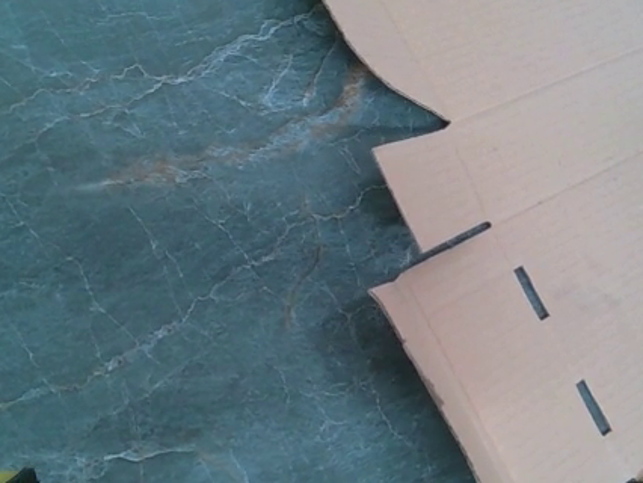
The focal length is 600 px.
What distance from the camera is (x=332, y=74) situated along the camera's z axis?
8.46 inches

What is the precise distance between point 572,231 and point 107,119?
0.168 metres

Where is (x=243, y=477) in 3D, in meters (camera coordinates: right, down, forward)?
(-0.022, 0.068, 0.166)

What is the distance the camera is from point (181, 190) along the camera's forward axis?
0.187m

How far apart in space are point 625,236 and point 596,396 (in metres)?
0.065

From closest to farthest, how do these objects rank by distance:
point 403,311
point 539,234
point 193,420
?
1. point 193,420
2. point 403,311
3. point 539,234

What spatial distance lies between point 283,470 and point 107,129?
11.6cm

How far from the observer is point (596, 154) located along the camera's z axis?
0.238m

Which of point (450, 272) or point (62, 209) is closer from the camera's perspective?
point (62, 209)

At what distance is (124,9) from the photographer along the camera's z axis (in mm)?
200

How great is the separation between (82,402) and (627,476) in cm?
18.0

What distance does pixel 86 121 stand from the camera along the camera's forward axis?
0.185 meters

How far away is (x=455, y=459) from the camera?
0.604 feet

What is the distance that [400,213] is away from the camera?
205mm

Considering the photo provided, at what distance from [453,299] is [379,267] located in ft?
0.093

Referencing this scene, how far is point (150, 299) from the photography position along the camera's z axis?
17.4cm

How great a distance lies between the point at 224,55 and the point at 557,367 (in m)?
0.157

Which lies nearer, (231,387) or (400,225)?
(231,387)

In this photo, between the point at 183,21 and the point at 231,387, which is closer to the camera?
the point at 231,387

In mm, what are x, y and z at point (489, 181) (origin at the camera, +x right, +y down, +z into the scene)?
(62, -22, 220)

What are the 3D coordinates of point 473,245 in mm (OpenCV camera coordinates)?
(53, 2, 209)

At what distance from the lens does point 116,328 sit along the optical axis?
0.555 ft

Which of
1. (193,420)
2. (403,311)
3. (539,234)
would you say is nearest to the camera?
(193,420)
